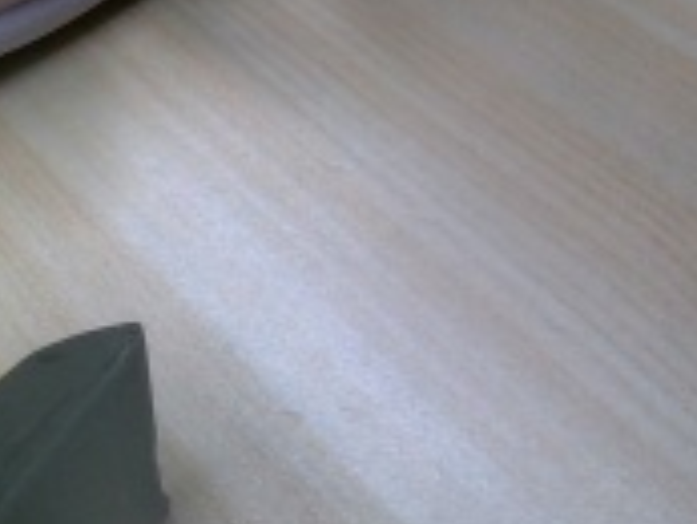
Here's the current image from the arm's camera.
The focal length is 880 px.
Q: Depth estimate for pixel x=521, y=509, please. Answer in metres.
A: 0.097 m
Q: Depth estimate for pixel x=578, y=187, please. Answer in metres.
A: 0.120 m
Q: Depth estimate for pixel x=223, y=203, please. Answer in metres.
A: 0.124 m
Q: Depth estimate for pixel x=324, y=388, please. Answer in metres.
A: 0.107 m
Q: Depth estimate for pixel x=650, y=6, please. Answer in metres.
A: 0.137 m
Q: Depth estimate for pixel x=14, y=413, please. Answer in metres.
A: 0.074 m
